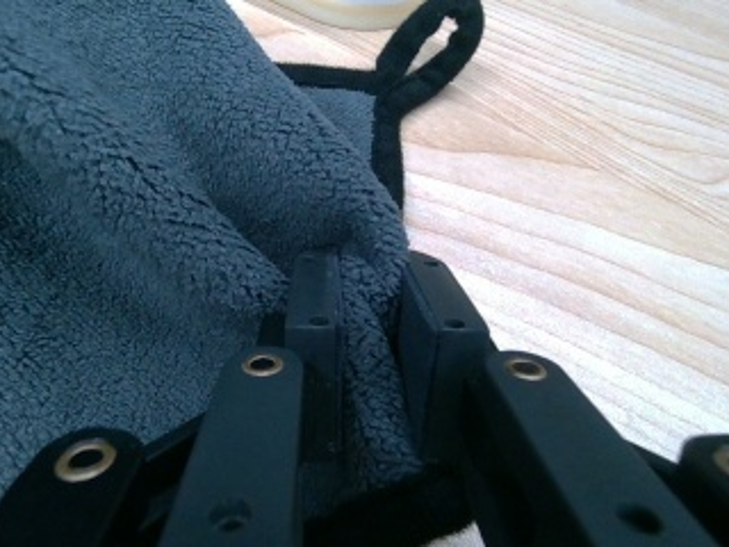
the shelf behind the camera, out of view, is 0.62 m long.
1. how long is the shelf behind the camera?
0.62 m
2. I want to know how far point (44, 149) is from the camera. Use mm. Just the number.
88
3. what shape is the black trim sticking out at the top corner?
it's a narrow, elongated loop.
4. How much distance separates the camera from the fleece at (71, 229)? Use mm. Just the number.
93
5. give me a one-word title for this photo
grip
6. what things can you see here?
a gray-blue towel, black gripper jaws, a wood-grain surface and part of a pale round object
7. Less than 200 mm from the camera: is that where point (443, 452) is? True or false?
true
